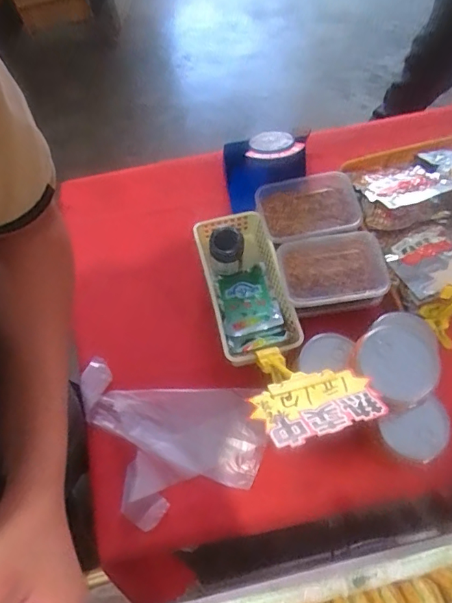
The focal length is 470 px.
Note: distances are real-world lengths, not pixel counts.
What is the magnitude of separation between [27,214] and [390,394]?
0.469 metres

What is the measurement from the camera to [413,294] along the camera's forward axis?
2.566 feet

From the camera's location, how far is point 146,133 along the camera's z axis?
2078 millimetres

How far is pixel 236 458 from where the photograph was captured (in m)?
0.747

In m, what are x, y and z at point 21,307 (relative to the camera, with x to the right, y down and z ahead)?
(-0.182, 0.005, 0.422)

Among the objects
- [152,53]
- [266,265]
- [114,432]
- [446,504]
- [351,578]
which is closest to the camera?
[351,578]

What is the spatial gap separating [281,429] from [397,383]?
0.583 ft

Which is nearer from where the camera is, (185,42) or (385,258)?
(385,258)

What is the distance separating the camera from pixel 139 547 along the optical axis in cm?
72.2

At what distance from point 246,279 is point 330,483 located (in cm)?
36.8

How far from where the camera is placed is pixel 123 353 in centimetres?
81.9

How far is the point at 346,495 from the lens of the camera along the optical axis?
72.0 centimetres

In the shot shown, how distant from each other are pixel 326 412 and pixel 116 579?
453mm

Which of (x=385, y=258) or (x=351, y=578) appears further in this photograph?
(x=385, y=258)

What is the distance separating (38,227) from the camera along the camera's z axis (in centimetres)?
44.3

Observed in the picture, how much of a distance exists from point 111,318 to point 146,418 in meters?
0.188

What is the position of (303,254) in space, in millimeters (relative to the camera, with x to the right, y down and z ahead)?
(131, -79, 801)

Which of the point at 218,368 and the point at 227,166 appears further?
the point at 227,166

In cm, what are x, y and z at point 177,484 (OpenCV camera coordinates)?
(-7.5, 28.3, 73.4)

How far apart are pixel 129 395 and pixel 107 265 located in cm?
25.0

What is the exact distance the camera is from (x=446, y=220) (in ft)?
2.775

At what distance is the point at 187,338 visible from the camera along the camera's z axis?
2.738 feet

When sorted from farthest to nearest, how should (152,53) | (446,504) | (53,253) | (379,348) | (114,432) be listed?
1. (152,53)
2. (446,504)
3. (114,432)
4. (379,348)
5. (53,253)
